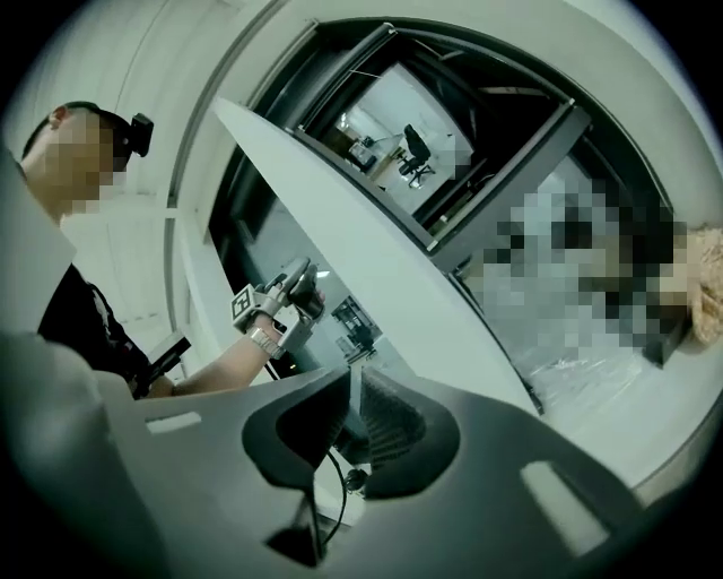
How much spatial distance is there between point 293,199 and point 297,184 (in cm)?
2.4

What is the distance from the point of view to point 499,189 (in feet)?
1.005

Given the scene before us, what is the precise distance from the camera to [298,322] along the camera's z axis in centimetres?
26.8

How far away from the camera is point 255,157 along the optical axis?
0.286m

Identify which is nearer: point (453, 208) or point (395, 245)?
point (395, 245)

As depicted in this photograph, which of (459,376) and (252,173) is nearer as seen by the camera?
(459,376)

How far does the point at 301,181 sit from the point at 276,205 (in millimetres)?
979

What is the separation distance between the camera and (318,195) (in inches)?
8.62

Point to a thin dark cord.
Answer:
(343, 493)

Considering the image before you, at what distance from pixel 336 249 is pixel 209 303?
860 millimetres

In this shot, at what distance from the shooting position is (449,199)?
0.887 meters

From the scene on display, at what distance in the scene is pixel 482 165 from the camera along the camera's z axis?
0.732 m

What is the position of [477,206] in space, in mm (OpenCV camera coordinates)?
(276, -182, 341)

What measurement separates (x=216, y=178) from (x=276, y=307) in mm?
972

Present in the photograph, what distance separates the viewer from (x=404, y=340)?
190mm

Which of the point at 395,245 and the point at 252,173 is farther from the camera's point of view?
the point at 252,173

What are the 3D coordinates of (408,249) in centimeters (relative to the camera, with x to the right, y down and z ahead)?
(5.1, -3.7, 18.0)

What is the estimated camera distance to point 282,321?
26.7 centimetres
